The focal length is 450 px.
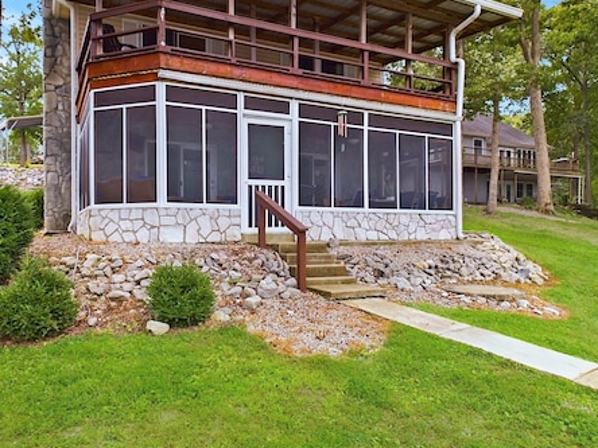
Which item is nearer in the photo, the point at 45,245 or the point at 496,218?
the point at 45,245

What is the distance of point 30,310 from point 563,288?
8809 mm

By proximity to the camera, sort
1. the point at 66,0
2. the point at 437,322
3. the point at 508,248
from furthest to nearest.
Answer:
1. the point at 508,248
2. the point at 66,0
3. the point at 437,322

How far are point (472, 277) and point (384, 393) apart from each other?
564cm

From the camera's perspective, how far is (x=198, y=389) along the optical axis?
3646mm

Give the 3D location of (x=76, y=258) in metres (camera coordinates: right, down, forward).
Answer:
(-3.12, 0.49, 6.00)

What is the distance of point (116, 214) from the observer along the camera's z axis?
731cm

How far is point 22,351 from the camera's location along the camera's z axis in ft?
13.5

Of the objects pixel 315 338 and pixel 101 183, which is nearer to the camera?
pixel 315 338

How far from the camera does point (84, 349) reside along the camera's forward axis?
4221mm

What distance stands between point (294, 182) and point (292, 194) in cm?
24

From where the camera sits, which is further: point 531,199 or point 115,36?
point 531,199

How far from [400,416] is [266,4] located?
934 centimetres

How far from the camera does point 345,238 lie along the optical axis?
9399 millimetres

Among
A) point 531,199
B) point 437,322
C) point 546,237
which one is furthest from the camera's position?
point 531,199

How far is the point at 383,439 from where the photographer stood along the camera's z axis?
319 centimetres

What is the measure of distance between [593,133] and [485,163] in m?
8.74

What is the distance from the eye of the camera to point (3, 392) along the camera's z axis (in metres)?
3.43

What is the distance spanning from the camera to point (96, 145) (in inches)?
296

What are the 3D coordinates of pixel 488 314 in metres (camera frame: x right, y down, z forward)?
(2.57, 1.22, 6.50)

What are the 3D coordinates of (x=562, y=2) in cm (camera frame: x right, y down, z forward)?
(1192, -1019, 2092)

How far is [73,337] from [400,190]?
24.6ft

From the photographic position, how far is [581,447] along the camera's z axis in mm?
3242
